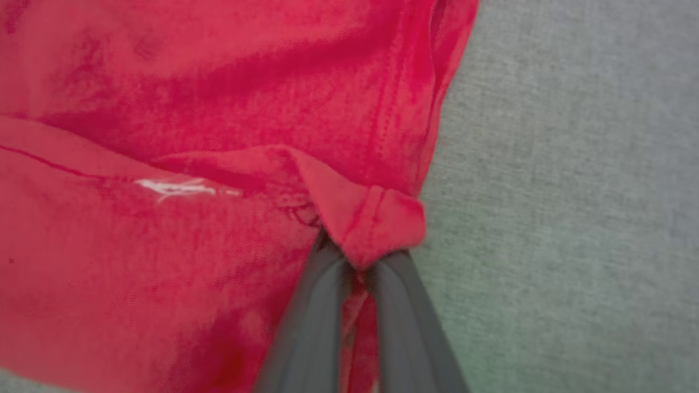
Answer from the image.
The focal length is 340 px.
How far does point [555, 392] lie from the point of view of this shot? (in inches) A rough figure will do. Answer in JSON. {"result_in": 4}
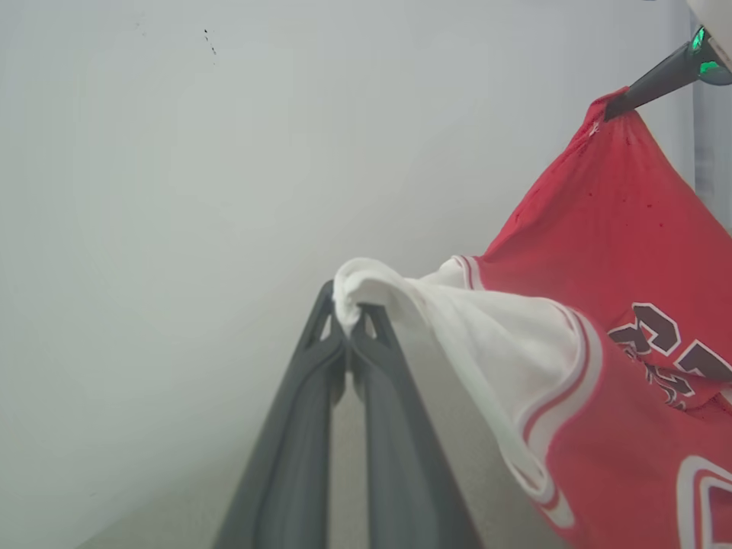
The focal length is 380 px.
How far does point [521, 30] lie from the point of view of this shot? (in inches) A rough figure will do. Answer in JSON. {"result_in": 27}
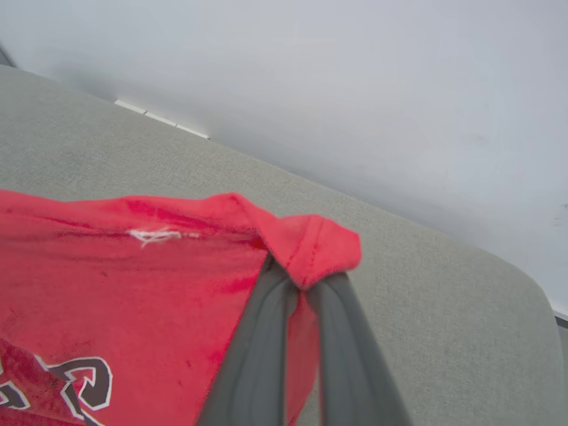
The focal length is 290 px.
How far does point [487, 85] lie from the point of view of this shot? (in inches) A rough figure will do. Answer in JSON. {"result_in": 15}
